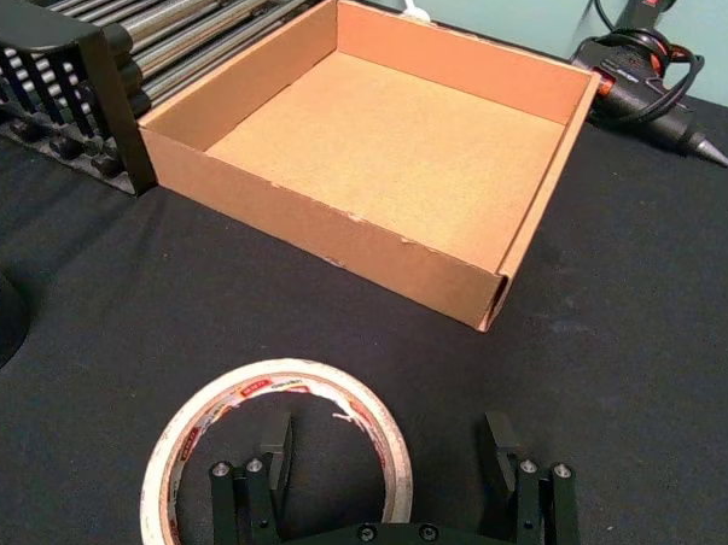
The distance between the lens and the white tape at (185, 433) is 6.9 inches.
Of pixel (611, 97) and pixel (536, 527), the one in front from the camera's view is pixel (536, 527).
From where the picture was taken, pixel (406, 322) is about 8.6 inches away.
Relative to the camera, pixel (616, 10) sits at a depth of 14.4 inches.
